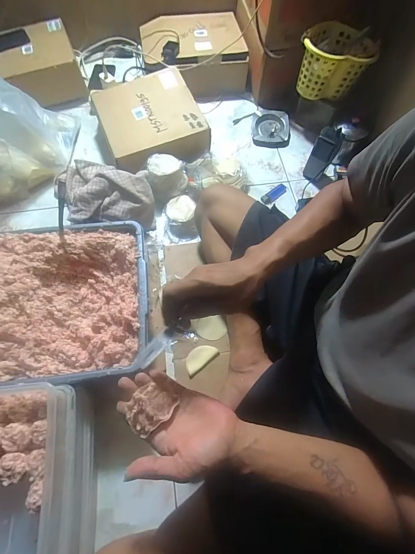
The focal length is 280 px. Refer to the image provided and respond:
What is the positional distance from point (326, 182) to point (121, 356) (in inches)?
28.59

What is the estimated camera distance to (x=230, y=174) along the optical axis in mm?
733

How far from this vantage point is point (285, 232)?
402mm

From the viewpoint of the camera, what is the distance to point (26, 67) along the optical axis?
0.804 meters

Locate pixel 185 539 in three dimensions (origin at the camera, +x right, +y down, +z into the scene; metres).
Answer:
(-0.034, 0.398, 0.419)

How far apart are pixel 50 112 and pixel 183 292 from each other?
2.567 feet

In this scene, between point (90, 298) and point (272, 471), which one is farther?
point (90, 298)

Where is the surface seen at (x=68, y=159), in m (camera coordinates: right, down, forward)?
(-0.393, -0.331, 0.780)

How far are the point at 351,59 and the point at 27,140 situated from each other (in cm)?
84.3

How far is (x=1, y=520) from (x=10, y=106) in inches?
30.12

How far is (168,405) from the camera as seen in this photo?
36.2 cm

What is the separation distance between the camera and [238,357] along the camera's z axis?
544mm

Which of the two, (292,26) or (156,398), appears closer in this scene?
(156,398)

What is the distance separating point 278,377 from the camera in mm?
492

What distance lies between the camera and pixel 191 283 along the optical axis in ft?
1.098

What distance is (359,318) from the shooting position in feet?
1.134

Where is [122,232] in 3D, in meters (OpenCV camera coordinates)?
(-0.179, -0.093, 0.582)

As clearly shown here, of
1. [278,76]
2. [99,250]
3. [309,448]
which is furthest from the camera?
[278,76]

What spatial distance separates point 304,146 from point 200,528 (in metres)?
0.952

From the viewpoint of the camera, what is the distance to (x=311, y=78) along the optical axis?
0.720 m

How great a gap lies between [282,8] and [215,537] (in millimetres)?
1129

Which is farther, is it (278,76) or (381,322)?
(278,76)

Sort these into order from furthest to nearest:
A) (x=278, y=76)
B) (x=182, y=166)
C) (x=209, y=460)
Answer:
(x=278, y=76) > (x=182, y=166) > (x=209, y=460)
